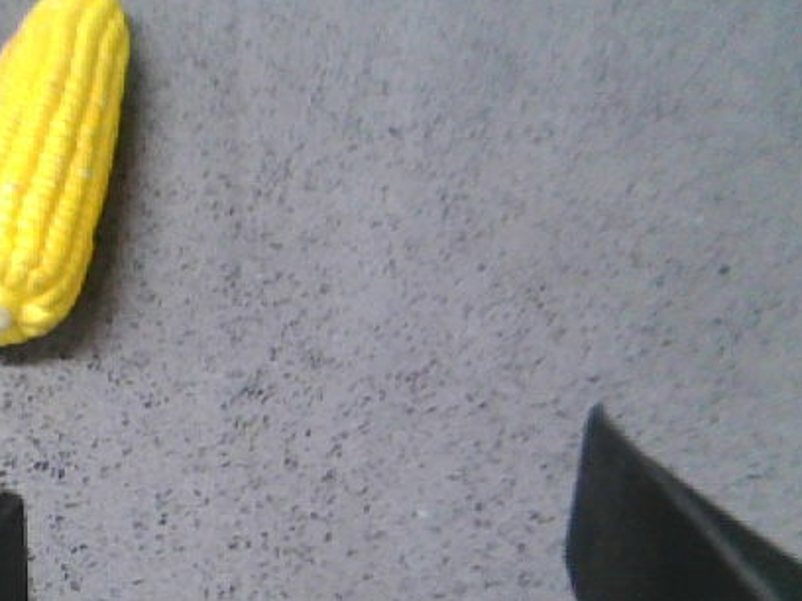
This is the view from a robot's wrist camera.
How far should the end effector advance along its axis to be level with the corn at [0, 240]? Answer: Close to 15.2 centimeters.
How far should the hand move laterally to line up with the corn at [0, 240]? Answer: From here, 7.9 centimeters left.
